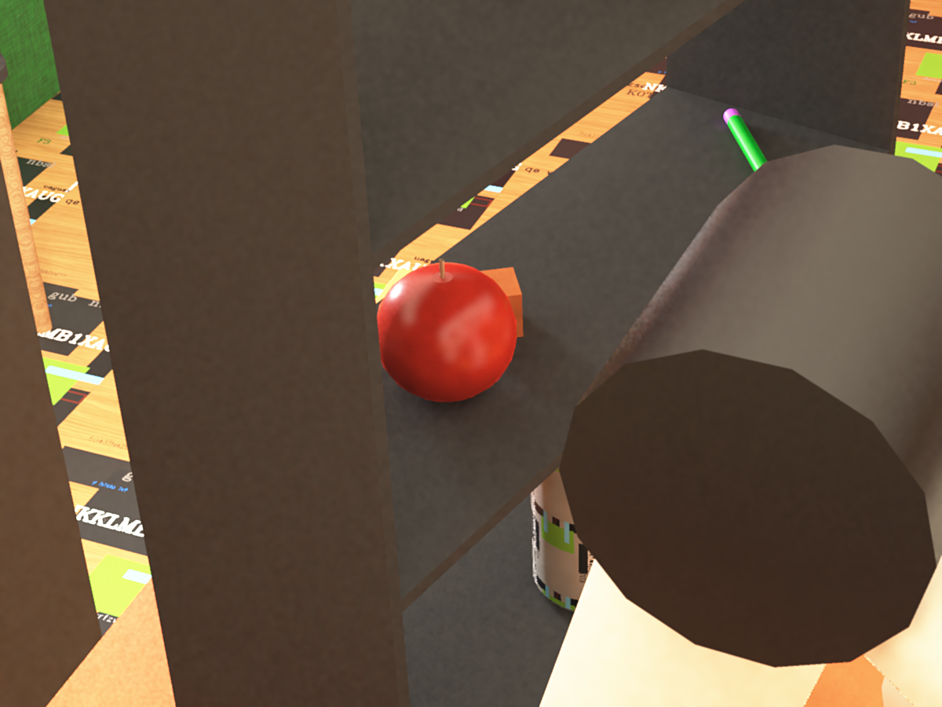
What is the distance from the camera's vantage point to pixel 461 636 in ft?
3.488

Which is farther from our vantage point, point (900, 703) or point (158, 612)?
point (158, 612)

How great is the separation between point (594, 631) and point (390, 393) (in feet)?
1.399

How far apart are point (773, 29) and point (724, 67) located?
0.047m

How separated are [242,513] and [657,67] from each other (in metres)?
2.875

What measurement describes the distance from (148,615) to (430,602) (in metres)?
0.166

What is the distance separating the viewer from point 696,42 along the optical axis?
1.179 metres

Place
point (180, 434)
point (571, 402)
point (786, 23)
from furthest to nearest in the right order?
point (786, 23)
point (571, 402)
point (180, 434)

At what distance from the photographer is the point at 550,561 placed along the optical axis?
41.72 inches

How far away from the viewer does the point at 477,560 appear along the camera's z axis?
3.659ft

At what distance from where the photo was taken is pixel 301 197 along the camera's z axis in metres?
0.719

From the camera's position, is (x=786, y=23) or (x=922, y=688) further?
(x=786, y=23)

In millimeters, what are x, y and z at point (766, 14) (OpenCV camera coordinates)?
(179, -205, 1137)

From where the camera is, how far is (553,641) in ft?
3.468

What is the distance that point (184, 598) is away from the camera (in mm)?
927

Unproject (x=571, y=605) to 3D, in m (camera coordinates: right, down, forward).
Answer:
(0.057, 0.143, 1.068)

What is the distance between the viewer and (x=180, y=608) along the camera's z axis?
0.934 m

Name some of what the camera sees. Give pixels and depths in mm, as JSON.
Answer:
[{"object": "pen", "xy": [744, 138], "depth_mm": 1133}]
